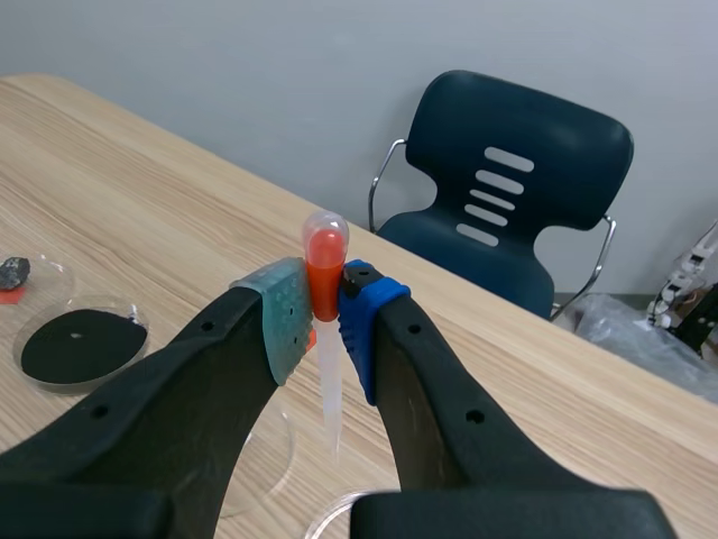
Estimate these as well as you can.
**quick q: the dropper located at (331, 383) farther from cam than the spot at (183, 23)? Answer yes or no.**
No.

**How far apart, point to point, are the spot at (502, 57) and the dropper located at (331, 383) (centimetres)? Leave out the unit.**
98.9

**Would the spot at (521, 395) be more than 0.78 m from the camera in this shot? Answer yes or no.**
No.

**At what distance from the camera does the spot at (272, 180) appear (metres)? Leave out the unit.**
1.142

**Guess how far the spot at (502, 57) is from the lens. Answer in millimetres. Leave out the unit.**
946

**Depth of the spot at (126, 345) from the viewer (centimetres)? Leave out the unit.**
34.2

